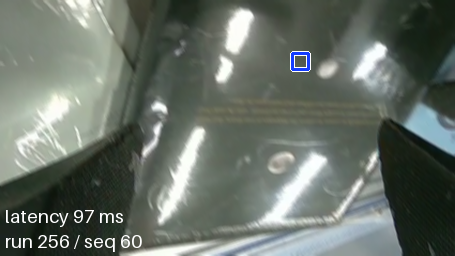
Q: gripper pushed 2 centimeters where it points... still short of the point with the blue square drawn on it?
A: yes
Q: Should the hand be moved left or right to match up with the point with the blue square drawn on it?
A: right
